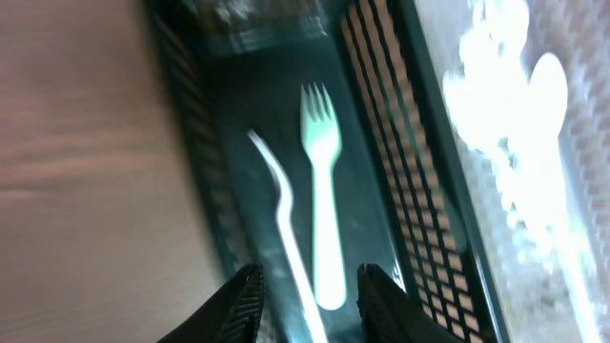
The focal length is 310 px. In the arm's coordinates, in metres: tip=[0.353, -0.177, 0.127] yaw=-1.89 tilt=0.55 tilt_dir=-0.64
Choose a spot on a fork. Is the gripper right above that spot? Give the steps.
Fork: pixel (320, 136)
Spot straight below the gripper: (270, 230)
Gap right in the picture ≈ 0.036 m
Gap up in the picture ≈ 0.069 m
Picture right, in the arm's axes = (cos(yaw), sin(yaw)) = (cos(-1.89), sin(-1.89)) = (-0.314, -0.949)
Picture up, in the arm's axes = (-sin(yaw), cos(yaw)) = (0.949, -0.314)
Move = gap right × picture right + gap up × picture up = 0.036 × (-0.314, -0.949) + 0.069 × (0.949, -0.314) = (0.054, -0.056) m
Target = tip + move = (0.353, -0.177) + (0.054, -0.056) = (0.407, -0.233) m
Length of the move = √(0.054² + (-0.056)²) = 0.078 m
Lined up (within 0.02 m)? 0.078 ≥ 0.02, so no
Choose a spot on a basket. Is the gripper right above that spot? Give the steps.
Basket: pixel (244, 49)
Spot straight below the gripper: (270, 230)
Gap right in the picture ≈ -0.021 m
Gap up in the picture ≈ 0.130 m
Picture right, in the arm's axes = (cos(yaw), sin(yaw)) = (cos(-1.89), sin(-1.89)) = (-0.314, -0.949)
Picture up, in the arm's axes = (-sin(yaw), cos(yaw)) = (0.949, -0.314)
Move = gap right × picture right + gap up × picture up = -0.021 × (-0.314, -0.949) + 0.130 × (0.949, -0.314) = (0.130, -0.021) m
Target = tip + move = (0.353, -0.177) + (0.130, -0.021) = (0.483, -0.198) m
Length of the move = √(0.130² + (-0.021)²) = 0.132 m
Lined up (within 0.02 m)? 0.132 ≥ 0.02, so no
